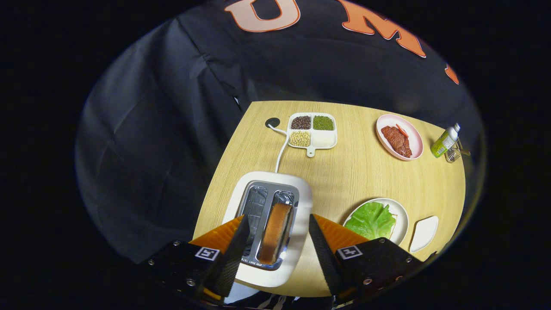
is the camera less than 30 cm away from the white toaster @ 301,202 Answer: Yes
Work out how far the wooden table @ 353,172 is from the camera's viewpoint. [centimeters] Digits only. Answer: 35.6
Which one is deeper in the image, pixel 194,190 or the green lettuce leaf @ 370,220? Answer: pixel 194,190
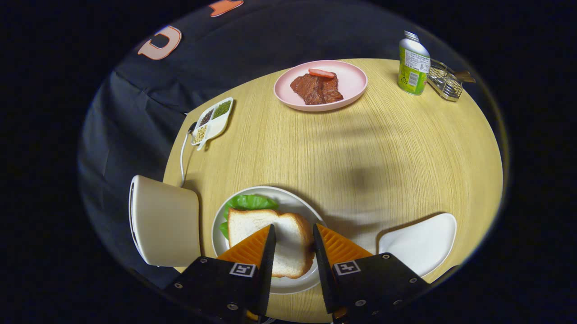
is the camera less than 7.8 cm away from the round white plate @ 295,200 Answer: No
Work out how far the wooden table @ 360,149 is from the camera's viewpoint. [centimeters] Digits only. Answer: 20.8
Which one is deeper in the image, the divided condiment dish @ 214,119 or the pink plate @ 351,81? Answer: divided condiment dish
